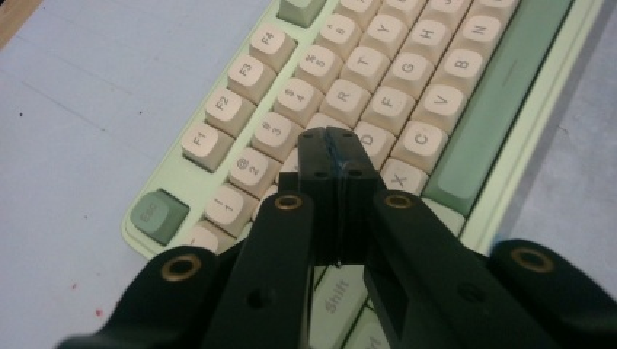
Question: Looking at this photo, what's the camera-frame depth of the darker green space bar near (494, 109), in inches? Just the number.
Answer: 4.8

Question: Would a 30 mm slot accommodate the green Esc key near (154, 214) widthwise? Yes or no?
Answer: yes

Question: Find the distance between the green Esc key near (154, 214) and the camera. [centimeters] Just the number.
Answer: 13.2

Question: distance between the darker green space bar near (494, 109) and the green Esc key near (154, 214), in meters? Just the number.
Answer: 0.143

